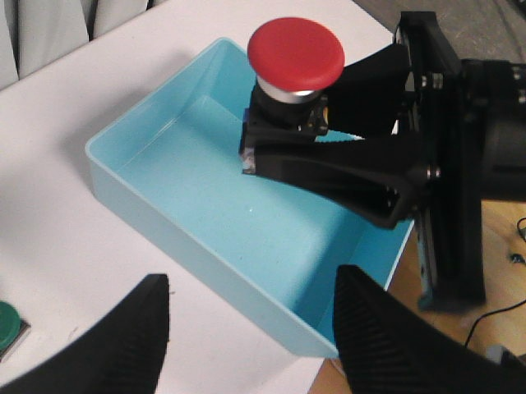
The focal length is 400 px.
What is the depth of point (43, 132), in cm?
45.2
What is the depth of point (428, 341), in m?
0.076
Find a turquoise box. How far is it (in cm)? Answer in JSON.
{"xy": [264, 241], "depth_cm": 49.4}
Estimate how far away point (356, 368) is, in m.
0.095
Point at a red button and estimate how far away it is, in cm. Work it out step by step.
Location: (294, 52)
Endpoints: (248, 54), (343, 54)
Size in the image = 343 - 248 = 95 px
Actual size ≈ 3.6 cm
Distance = focal length × actual size / size in the image = 400 × 3.6 / 95 = 15.2 cm
